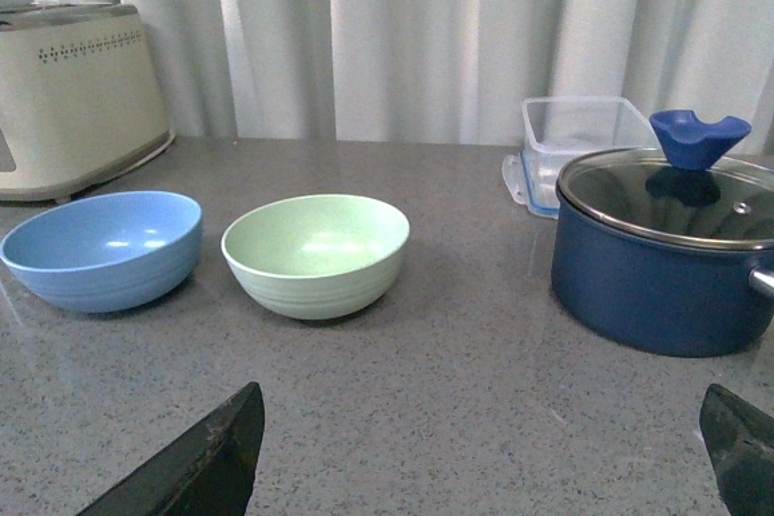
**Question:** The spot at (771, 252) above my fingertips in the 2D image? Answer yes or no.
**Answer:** Yes

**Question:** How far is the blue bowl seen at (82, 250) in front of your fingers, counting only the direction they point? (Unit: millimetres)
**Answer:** ~307 mm

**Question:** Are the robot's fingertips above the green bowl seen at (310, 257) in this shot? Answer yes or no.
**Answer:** No

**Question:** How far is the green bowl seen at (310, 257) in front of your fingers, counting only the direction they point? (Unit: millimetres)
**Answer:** ~316 mm

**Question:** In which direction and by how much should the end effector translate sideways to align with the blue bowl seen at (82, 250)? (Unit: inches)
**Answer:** Left 11.5 in

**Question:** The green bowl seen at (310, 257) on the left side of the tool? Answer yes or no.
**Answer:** Yes

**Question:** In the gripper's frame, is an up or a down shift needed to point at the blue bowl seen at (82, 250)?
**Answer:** Down

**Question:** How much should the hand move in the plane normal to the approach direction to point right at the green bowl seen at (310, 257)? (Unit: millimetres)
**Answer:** Left 107 mm / down 137 mm

